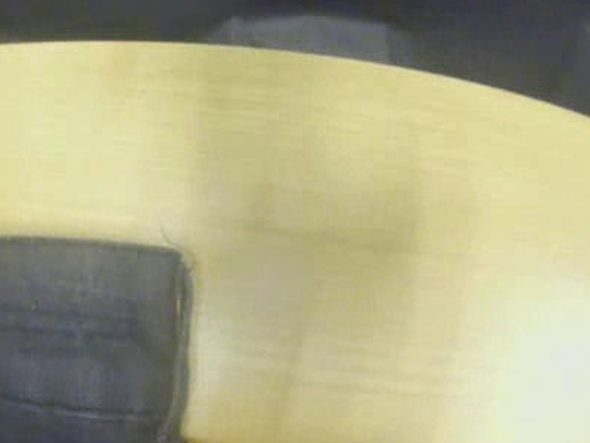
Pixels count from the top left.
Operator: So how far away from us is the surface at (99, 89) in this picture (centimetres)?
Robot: The camera sees the surface at (99, 89) at a depth of 14.2 cm.
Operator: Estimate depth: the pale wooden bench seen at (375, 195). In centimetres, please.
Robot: The depth of the pale wooden bench seen at (375, 195) is 15.8 cm.
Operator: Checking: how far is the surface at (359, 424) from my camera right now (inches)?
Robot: The camera sees the surface at (359, 424) at a depth of 5.9 in.
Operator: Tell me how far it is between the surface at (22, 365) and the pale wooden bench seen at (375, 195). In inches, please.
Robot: The Euclidean distance from the surface at (22, 365) to the pale wooden bench seen at (375, 195) measures 4.9 in.
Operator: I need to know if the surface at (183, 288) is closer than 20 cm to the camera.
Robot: yes
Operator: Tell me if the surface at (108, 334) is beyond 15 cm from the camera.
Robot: no
